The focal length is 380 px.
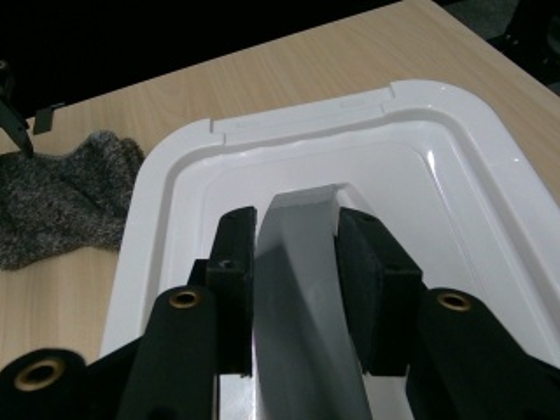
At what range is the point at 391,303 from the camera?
0.071 metres

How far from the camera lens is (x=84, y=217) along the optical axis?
12.18 inches

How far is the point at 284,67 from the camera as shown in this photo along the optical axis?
456 millimetres

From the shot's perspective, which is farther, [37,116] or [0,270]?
[37,116]

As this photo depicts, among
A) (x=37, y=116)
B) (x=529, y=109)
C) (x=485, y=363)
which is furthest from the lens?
(x=37, y=116)

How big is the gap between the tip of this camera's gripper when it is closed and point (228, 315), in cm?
4.5

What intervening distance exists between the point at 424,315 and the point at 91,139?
0.342 meters

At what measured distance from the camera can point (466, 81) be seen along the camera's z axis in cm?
41.1

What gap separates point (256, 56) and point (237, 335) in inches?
17.97

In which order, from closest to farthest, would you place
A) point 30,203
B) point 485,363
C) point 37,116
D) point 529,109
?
1. point 485,363
2. point 30,203
3. point 529,109
4. point 37,116

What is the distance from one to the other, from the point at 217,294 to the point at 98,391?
25 millimetres

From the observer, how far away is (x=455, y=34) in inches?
18.15

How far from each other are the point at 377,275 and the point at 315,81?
396 millimetres

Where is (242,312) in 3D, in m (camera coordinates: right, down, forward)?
(-0.007, 0.019, 0.072)

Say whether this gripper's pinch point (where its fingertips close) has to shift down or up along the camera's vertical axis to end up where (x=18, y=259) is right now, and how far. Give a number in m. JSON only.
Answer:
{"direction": "down", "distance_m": 0.037}

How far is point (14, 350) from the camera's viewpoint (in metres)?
0.283

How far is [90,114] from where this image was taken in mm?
441

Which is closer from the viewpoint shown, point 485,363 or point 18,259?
point 485,363

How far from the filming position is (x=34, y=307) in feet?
0.994

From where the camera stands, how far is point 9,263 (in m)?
0.314

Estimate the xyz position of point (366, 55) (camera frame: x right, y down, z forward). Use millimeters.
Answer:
(101, -183, 453)

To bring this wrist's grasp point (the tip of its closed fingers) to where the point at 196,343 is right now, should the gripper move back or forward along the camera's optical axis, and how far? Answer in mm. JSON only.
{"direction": "back", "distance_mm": 56}

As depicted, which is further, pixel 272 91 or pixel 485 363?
pixel 272 91

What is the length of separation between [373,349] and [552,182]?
331mm

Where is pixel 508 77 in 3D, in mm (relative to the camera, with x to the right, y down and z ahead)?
(237, -138, 407)

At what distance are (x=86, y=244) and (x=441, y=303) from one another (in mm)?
328

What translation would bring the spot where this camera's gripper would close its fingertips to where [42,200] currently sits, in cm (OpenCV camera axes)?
(-20.4, -1.5, 19.8)
